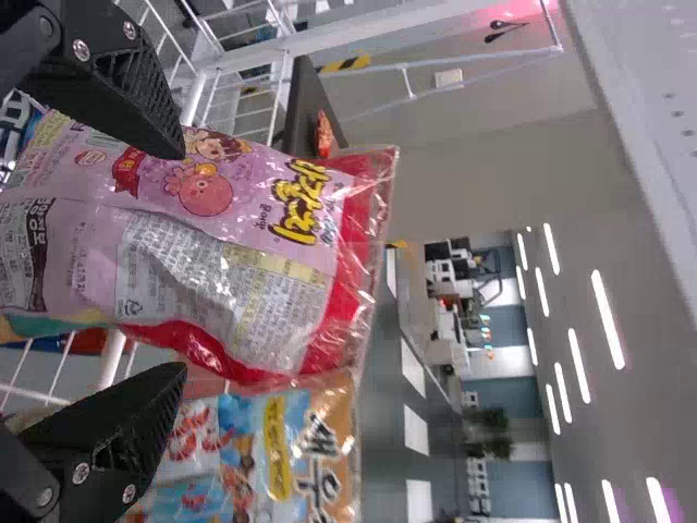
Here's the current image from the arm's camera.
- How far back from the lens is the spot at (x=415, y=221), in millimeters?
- 2176 mm
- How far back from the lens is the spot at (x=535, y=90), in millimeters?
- 1649 mm
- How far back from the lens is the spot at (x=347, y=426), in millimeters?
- 188 mm
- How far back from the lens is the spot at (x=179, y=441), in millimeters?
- 168 mm
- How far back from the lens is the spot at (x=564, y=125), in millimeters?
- 1613 mm
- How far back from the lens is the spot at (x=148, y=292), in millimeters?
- 199 mm
